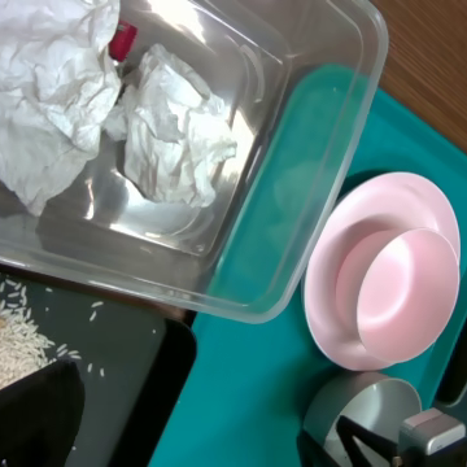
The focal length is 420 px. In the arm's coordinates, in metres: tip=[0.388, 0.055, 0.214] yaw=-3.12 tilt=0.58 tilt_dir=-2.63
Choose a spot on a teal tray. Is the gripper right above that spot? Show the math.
Teal tray: pixel (262, 369)
Spot straight below the gripper: (122, 228)
Gap right in the image: about 0.105 m
Gap up in the image: about -0.130 m
Image right, in the arm's axes = (cos(yaw), sin(yaw)) = (cos(-3.12), sin(-3.12)) = (-1.000, -0.022)
Image up, in the arm's axes = (-sin(yaw), cos(yaw)) = (0.022, -1.000)
Move = gap right * image right + gap up * image up = 0.105 * (-1.000, -0.022) + (-0.130) * (0.022, -1.000) = (-0.108, 0.128) m
Target = tip + move = (0.388, 0.055) + (-0.108, 0.128) = (0.280, 0.183) m
Length of the move = sqrt((-0.108)^2 + 0.128^2) = 0.167 m
Lined up (within 0.02 m)? 0.167 >= 0.02, so no
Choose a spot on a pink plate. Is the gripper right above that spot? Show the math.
Pink plate: pixel (397, 201)
Spot straight below the gripper: (122, 228)
Gap right in the image: about 0.240 m
Gap up in the image: about 0.007 m
Image right, in the arm's axes = (cos(yaw), sin(yaw)) = (cos(-3.12), sin(-3.12)) = (-1.000, -0.022)
Image up, in the arm's axes = (-sin(yaw), cos(yaw)) = (0.022, -1.000)
Move = gap right * image right + gap up * image up = 0.240 * (-1.000, -0.022) + 0.007 * (0.022, -1.000) = (-0.240, -0.012) m
Target = tip + move = (0.388, 0.055) + (-0.240, -0.012) = (0.148, 0.043) m
Length of the move = sqrt((-0.240)^2 + (-0.012)^2) = 0.240 m
Lined up (within 0.02 m)? 0.240 >= 0.02, so no
